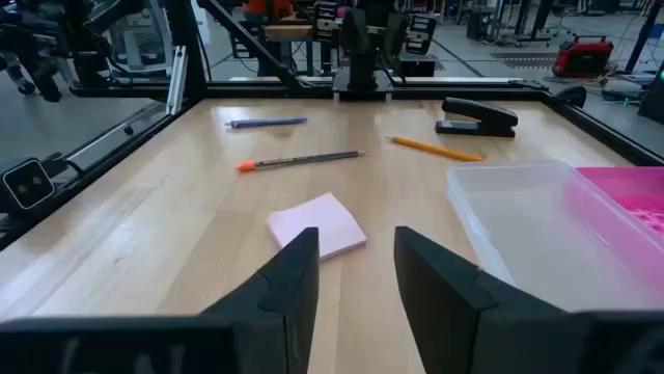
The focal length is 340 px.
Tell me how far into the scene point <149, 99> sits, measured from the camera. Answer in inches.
29.9
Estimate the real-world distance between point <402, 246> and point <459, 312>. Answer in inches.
1.3
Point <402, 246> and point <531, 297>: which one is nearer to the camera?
point <531, 297>
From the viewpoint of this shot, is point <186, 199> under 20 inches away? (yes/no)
yes
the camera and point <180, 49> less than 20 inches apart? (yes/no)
no
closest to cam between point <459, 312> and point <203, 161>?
point <459, 312>
